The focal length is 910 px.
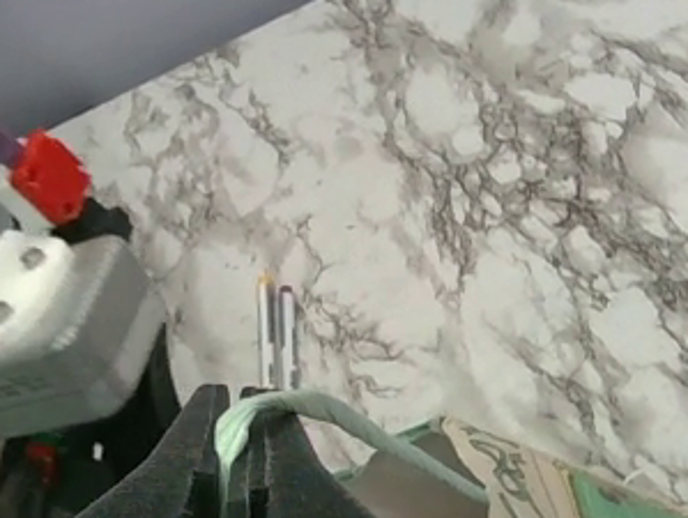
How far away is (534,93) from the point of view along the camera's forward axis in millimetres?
700

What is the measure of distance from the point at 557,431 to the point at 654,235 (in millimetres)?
153

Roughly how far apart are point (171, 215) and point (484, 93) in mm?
262

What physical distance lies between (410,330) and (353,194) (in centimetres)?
13.4

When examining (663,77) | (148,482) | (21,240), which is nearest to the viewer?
(148,482)

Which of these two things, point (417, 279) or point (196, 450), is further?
point (417, 279)

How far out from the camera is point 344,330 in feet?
1.990

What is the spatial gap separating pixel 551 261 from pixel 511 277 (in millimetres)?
27

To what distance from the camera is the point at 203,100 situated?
2.612ft

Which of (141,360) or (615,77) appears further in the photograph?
(615,77)

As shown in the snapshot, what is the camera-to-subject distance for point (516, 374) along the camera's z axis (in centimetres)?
55.6

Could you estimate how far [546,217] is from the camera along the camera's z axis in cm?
62.4

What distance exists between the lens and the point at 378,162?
696mm

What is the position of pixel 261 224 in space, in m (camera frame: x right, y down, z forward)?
(-0.063, -0.026, 0.687)

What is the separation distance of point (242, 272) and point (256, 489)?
568mm

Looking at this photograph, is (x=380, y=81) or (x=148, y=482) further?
(x=380, y=81)

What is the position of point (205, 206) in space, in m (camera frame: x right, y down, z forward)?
(-0.110, -0.042, 0.714)

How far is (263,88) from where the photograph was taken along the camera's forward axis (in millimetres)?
787

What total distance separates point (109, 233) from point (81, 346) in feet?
0.111

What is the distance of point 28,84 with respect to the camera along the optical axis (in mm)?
834

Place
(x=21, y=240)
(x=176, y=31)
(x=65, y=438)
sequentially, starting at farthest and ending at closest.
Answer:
(x=176, y=31) > (x=65, y=438) > (x=21, y=240)

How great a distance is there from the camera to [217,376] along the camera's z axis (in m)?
0.608

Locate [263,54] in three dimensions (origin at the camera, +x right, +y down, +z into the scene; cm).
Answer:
(-7.3, -18.3, 81.5)
